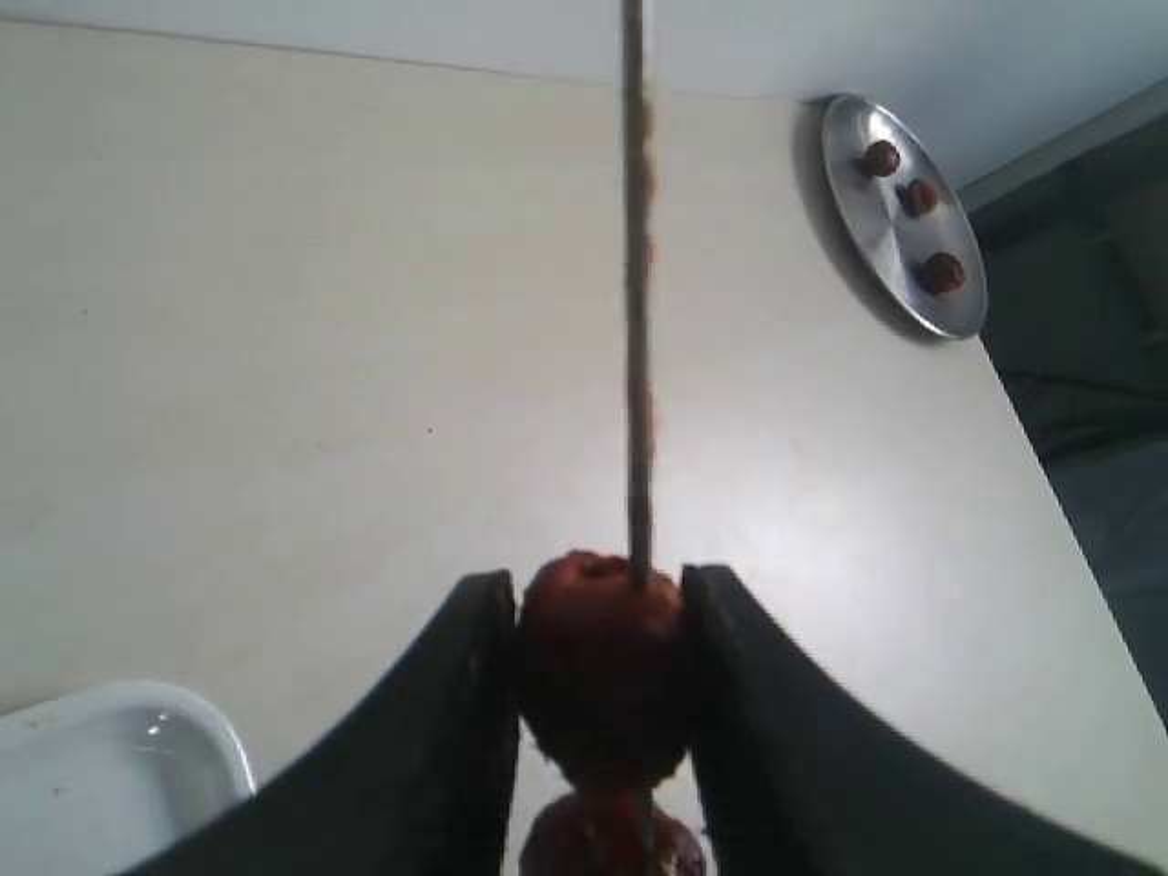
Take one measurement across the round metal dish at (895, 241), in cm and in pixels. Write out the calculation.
Real size ≈ 20.3 cm
Opposite edges: (837, 97), (970, 336)
Apparent size = √((970 − 837)² + (336 − 97)²) = 274 px
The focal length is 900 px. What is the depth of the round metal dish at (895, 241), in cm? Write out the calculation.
Depth = focal length × real size ÷ apparent size = 900 × 20.3 ÷ 274 = 66.7 cm
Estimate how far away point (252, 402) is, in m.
0.295
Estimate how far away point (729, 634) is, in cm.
9.4
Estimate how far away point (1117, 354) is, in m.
2.829
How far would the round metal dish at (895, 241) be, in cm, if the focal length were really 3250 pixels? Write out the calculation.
Depth = focal length × real size ÷ apparent size = 3250 × 20.3 ÷ 274 = 240.8 cm
